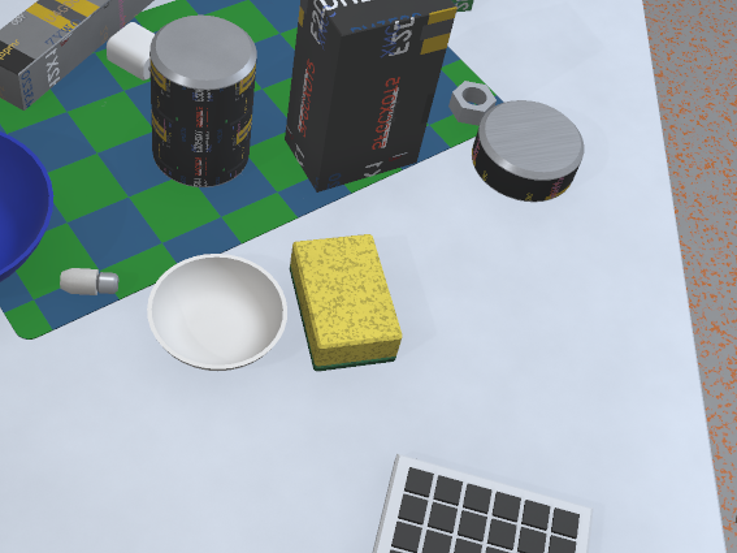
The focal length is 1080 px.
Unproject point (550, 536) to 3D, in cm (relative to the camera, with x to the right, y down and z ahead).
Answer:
(11.3, 16.2, 67.5)

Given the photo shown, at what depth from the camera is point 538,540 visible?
670 millimetres

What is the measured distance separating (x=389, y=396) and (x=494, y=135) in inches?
9.32

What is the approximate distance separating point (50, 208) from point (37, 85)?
0.515 feet

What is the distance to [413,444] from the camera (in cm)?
71.6

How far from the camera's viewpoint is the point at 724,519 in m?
1.776

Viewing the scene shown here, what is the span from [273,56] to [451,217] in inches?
8.49

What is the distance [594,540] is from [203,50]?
1.376 ft

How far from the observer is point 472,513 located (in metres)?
0.674

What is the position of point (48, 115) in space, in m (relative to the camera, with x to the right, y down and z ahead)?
(-0.249, -0.126, 0.840)

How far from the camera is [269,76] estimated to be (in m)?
0.900

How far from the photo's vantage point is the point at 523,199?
0.851 meters

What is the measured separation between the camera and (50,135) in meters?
0.828

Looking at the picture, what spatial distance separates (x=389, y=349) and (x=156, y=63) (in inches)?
9.91

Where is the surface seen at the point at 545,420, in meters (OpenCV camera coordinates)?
(0.121, 0.099, 0.741)

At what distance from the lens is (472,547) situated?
2.168 feet

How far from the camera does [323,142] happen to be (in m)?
0.789
